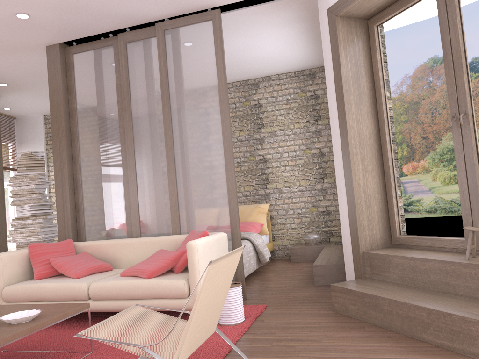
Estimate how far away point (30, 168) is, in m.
6.14
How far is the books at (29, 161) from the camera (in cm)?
613.5
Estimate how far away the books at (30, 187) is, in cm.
611.9
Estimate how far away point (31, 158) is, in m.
6.14
